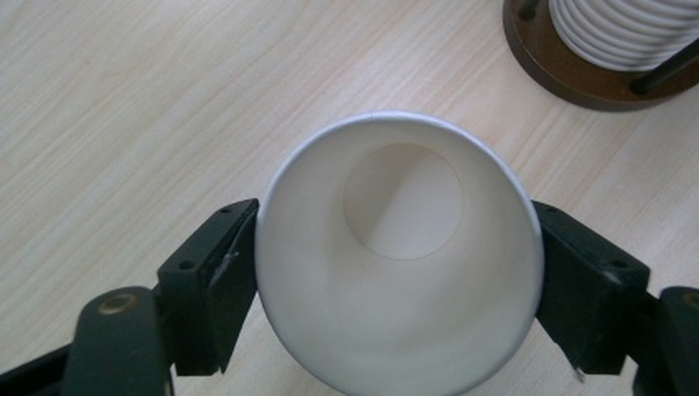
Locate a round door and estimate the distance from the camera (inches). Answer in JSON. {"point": null, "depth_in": null}
